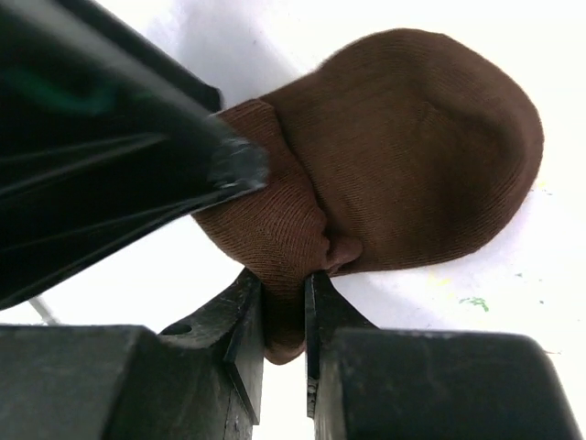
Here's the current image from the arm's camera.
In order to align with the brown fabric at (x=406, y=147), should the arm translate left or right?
Right.
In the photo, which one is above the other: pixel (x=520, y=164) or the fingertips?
Pixel (x=520, y=164).
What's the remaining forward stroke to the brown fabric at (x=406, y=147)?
0.7 inches.
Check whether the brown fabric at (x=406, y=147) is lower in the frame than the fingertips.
No.
